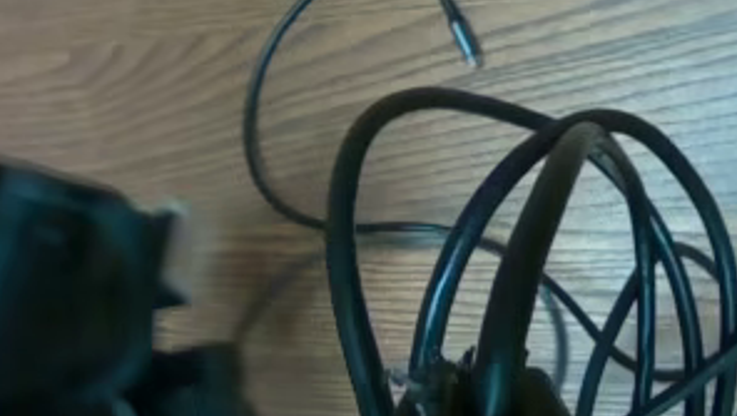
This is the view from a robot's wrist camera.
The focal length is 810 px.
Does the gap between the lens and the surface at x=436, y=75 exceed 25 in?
No
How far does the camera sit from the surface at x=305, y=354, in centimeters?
Around 48 cm
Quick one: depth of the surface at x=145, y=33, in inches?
Around 21 in
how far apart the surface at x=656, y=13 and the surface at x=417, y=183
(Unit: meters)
Around 0.16 m
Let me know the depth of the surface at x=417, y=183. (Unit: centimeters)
Around 45 cm
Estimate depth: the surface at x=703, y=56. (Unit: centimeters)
Around 39 cm
